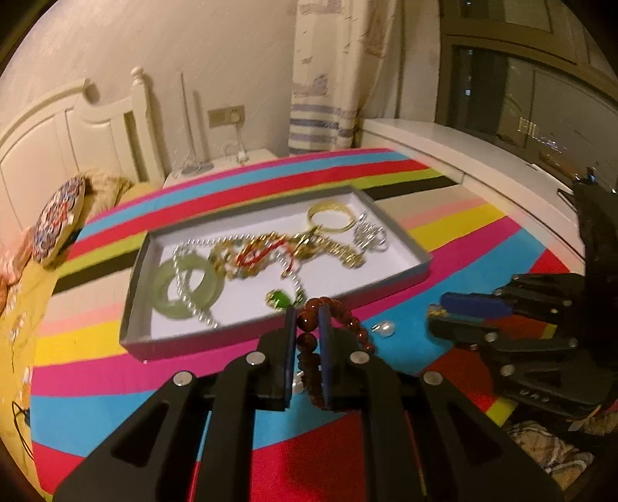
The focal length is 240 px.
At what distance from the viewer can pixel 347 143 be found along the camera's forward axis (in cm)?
70.5

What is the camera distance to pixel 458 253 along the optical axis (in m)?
0.263

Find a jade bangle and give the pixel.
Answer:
[187, 288]

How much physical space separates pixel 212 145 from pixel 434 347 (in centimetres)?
118.2

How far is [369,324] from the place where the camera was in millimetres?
197

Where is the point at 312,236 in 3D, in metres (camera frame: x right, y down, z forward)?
(0.005, -0.020, 0.268)

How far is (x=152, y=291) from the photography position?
20.2cm

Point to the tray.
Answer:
(201, 341)

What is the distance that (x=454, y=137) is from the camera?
574 mm

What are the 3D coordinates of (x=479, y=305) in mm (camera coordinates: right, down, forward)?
(129, 38, 143)

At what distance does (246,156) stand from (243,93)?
0.330 m

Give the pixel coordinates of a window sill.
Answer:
(463, 154)

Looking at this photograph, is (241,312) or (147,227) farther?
(147,227)

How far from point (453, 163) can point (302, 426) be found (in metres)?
0.551

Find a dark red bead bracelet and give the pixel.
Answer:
[349, 322]

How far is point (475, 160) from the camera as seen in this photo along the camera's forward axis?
0.375m

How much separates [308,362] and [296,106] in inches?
37.46

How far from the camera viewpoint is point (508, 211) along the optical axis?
34.0 centimetres

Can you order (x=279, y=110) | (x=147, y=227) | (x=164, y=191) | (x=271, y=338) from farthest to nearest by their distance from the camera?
1. (x=279, y=110)
2. (x=164, y=191)
3. (x=147, y=227)
4. (x=271, y=338)

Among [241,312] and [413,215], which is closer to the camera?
[241,312]

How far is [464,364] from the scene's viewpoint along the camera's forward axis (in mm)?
155
